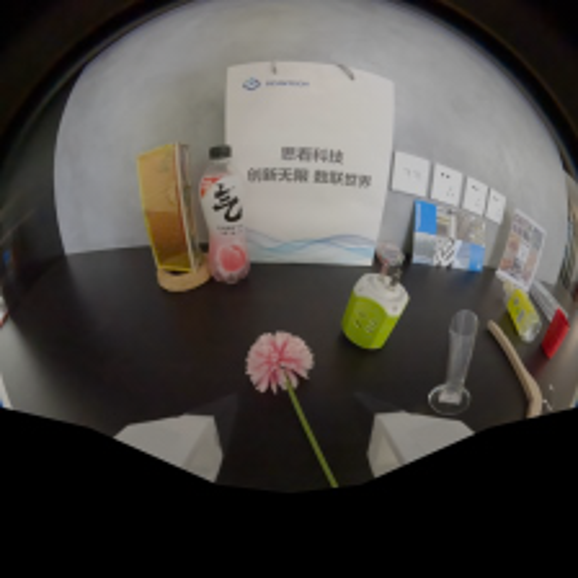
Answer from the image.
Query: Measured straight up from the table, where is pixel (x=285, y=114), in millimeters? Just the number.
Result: 255
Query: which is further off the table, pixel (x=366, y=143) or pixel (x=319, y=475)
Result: pixel (x=366, y=143)
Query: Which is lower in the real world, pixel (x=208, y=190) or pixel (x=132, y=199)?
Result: pixel (x=132, y=199)
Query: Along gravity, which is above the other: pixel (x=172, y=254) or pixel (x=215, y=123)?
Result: pixel (x=215, y=123)
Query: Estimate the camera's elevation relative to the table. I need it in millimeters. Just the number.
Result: 193
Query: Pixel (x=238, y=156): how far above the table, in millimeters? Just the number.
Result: 187
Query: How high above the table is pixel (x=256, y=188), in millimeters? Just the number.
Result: 135
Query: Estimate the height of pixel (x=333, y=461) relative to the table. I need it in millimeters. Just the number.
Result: 0
